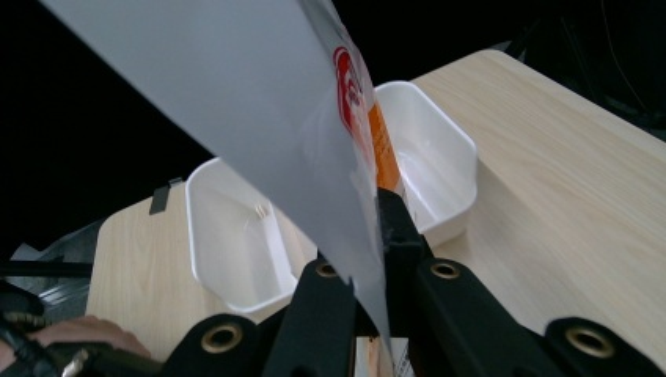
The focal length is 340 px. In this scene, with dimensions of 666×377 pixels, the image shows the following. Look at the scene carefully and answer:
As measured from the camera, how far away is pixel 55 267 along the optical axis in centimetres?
115.9

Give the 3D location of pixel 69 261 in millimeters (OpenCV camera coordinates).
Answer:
(-998, 279, 1287)

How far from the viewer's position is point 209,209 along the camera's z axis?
33.1 centimetres

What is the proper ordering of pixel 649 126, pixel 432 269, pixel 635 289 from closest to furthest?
1. pixel 432 269
2. pixel 635 289
3. pixel 649 126

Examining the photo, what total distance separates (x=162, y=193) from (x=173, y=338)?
0.21 meters

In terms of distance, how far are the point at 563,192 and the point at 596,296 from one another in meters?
0.10

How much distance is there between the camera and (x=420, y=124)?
0.34 m

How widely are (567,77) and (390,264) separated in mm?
1509

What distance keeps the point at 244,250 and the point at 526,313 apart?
26.1 cm

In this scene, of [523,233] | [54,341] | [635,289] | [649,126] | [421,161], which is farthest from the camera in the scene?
[649,126]

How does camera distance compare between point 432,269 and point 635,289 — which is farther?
point 635,289

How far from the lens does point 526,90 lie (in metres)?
0.42

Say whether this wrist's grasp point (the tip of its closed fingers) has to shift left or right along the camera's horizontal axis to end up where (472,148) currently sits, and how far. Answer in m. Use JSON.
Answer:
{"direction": "right", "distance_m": 0.098}

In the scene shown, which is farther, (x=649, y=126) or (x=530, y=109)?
(x=649, y=126)

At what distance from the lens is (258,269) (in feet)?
1.12

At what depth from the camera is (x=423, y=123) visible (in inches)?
13.06

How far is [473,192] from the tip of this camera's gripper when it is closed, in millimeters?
196

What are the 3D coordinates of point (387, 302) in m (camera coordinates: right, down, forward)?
(0.012, 0.026, 0.077)

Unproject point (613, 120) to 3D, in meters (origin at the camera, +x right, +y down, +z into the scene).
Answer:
(0.296, -0.072, 0.357)

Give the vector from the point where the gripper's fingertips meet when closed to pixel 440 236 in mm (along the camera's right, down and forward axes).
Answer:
(84, 35, 181)

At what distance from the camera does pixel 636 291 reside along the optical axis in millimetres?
251

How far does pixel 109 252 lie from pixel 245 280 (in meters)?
0.21

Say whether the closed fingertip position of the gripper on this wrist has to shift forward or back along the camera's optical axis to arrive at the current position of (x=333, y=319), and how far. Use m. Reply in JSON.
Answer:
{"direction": "back", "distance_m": 0.054}

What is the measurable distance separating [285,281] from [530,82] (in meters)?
0.38

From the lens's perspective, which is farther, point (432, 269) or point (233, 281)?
point (233, 281)

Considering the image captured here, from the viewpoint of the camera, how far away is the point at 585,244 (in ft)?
0.93

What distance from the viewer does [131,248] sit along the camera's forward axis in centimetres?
41.1
